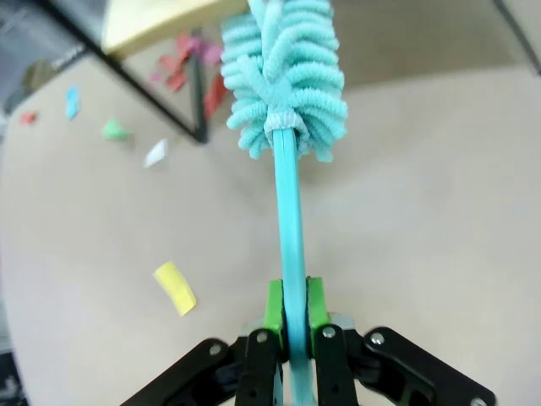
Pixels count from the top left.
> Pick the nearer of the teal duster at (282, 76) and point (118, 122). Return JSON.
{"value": "teal duster at (282, 76)"}
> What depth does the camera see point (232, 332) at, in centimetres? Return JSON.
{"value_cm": 26.6}
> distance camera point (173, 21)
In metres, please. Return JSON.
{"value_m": 0.136}
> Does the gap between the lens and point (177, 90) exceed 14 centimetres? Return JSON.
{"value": true}
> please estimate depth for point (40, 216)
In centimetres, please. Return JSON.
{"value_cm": 33.1}
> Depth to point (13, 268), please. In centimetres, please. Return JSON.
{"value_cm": 33.2}
